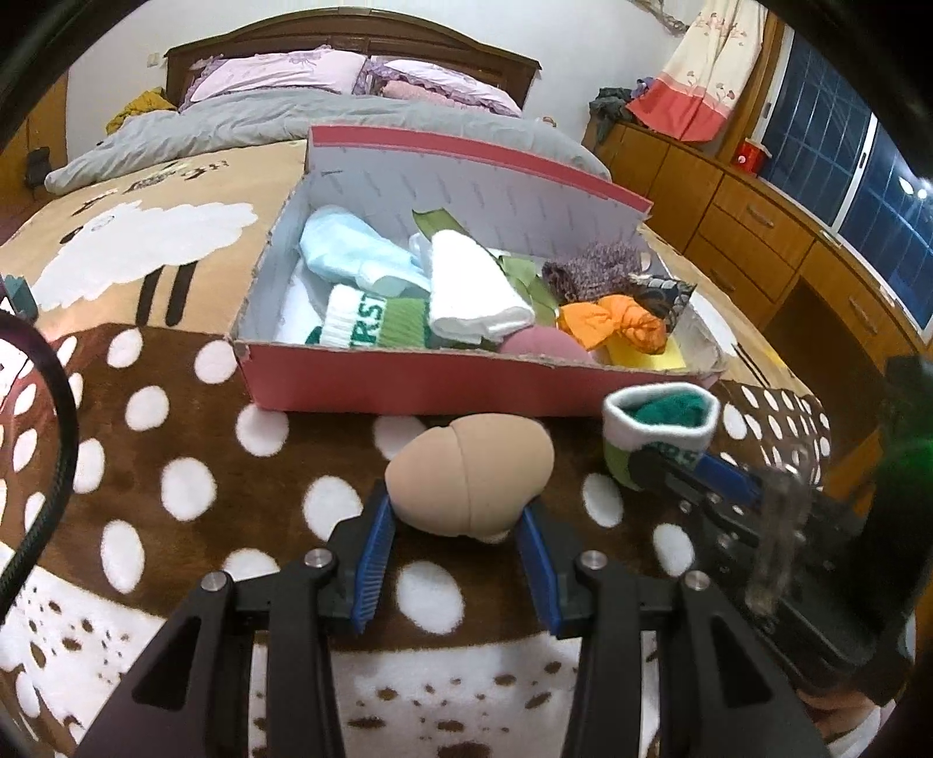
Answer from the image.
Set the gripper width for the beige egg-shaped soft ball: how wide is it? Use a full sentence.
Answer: The beige egg-shaped soft ball measures 5.0 centimeters across.
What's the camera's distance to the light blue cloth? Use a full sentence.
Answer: Measured from the camera, the light blue cloth is 17.7 centimeters away.
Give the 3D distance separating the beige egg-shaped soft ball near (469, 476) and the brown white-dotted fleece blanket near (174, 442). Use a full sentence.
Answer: Between the beige egg-shaped soft ball and the brown white-dotted fleece blanket, the distance is 13.4 centimeters.
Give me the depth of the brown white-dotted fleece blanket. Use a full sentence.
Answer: The camera sees the brown white-dotted fleece blanket at a depth of 12.6 centimeters.
